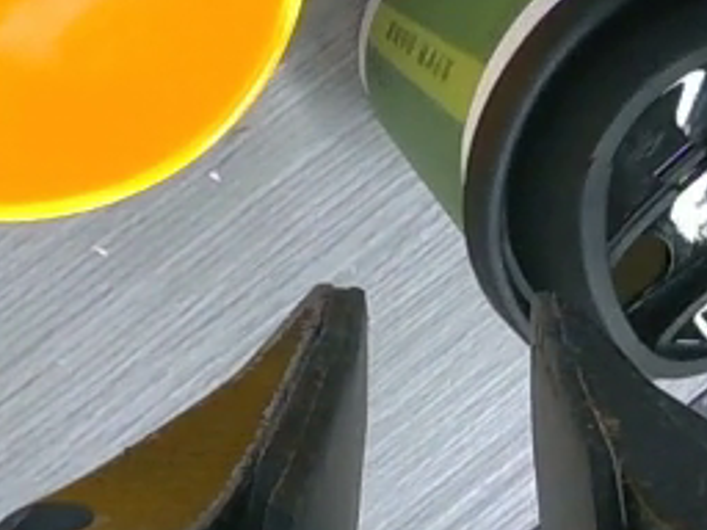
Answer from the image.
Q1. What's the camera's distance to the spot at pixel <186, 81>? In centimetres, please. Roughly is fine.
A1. 23 cm

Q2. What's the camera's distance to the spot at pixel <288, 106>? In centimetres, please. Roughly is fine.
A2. 29 cm

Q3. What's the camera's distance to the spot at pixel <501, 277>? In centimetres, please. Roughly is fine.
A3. 19 cm

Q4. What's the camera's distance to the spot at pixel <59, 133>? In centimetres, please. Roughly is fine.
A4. 23 cm

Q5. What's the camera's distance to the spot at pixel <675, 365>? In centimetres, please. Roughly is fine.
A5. 19 cm

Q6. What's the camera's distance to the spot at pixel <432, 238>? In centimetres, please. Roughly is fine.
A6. 32 cm

